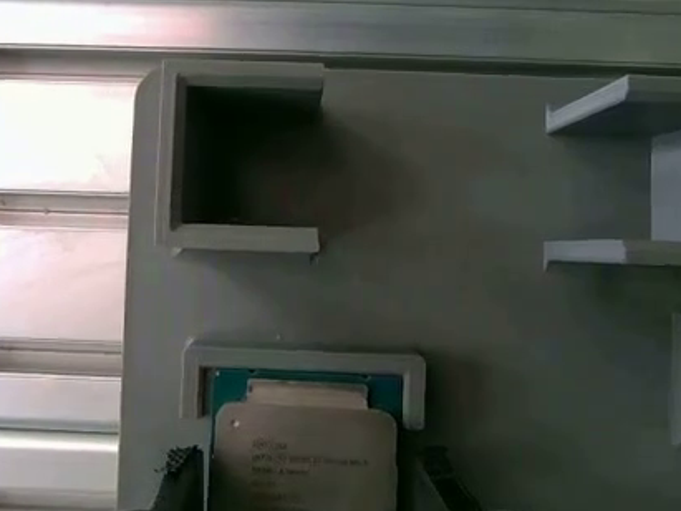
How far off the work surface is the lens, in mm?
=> 177 millimeters.
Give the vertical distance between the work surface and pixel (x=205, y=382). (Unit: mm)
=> 17 millimeters.
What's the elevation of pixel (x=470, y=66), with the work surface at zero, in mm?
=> 0 millimeters.
